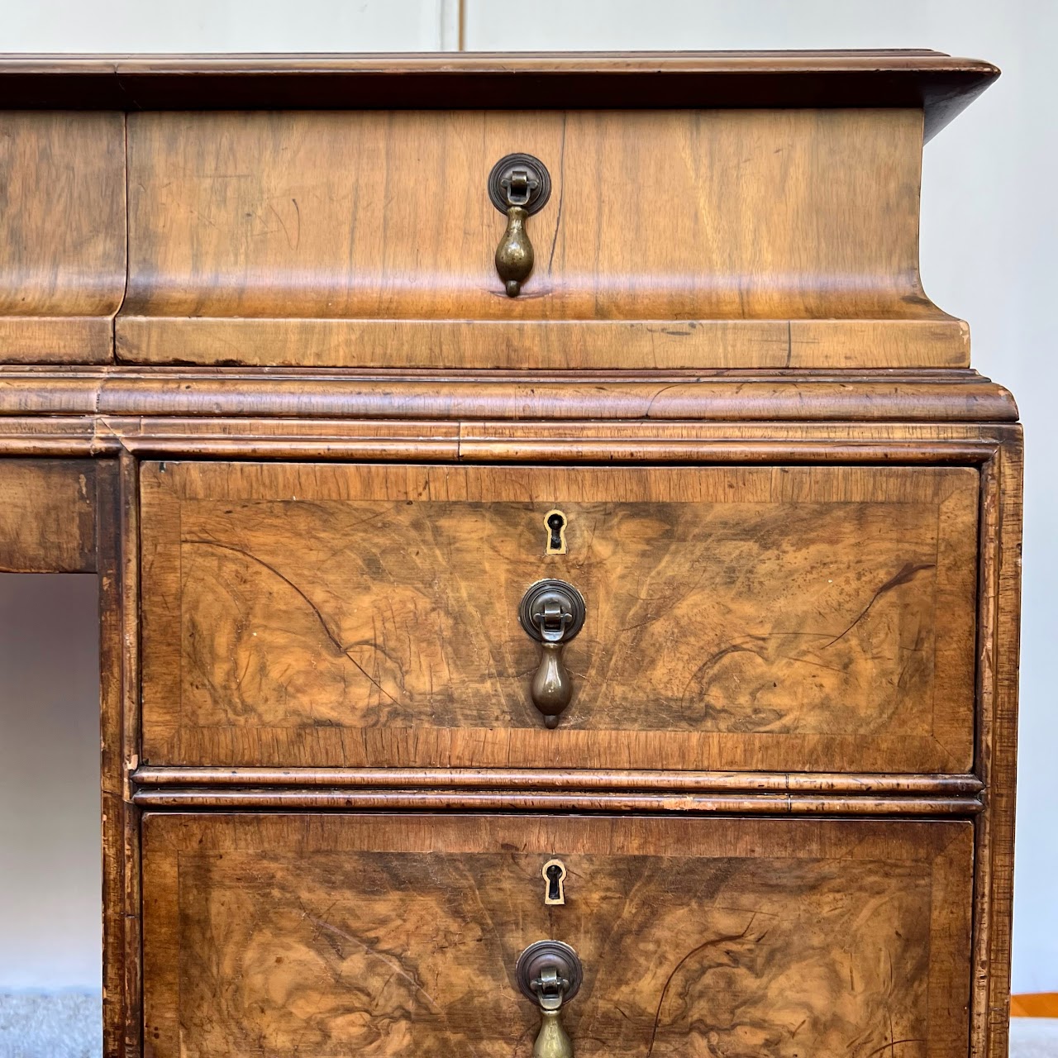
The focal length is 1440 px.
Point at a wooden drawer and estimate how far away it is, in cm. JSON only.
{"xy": [649, 653], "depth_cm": 58.4}
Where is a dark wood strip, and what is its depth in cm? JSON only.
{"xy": [564, 800], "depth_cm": 58.5}
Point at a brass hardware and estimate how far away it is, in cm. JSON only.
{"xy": [552, 636], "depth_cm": 57.6}
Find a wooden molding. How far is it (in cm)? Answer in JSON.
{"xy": [569, 780], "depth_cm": 58.3}
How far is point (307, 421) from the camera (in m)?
0.584
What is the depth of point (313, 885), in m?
0.589
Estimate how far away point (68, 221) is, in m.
0.626
